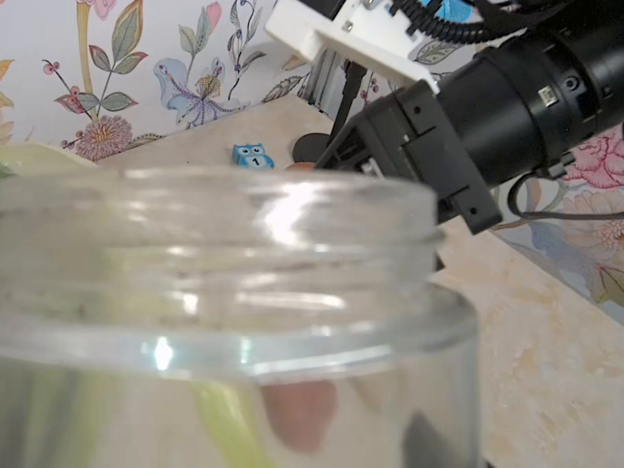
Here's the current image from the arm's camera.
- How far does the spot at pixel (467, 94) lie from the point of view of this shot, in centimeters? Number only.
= 21.8
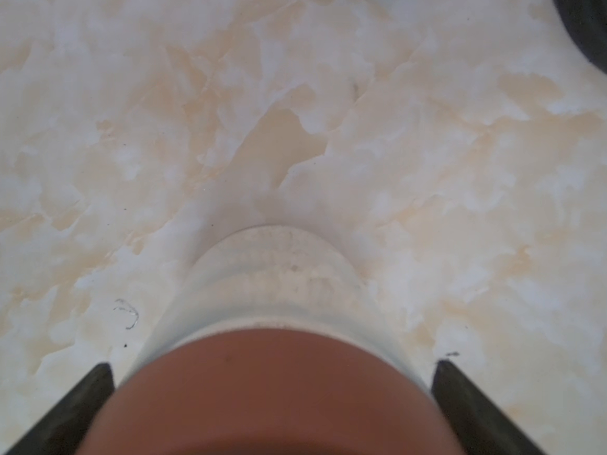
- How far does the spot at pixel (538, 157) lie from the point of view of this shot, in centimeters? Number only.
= 16.5
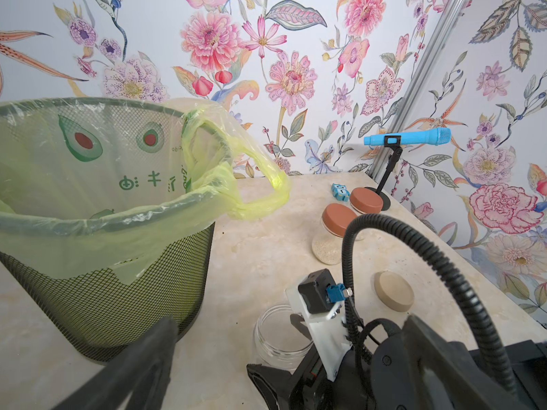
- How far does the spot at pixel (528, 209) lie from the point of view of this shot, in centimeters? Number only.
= 56.0
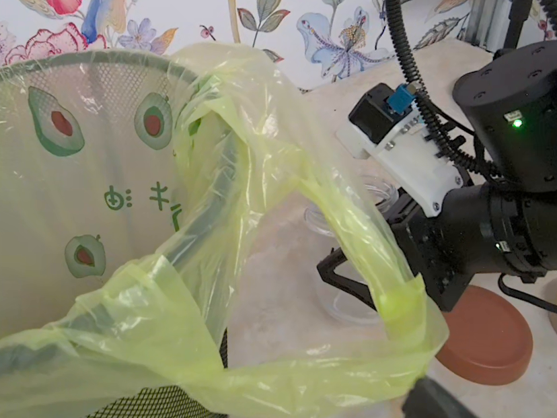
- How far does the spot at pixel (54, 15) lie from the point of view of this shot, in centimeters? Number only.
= 47.4
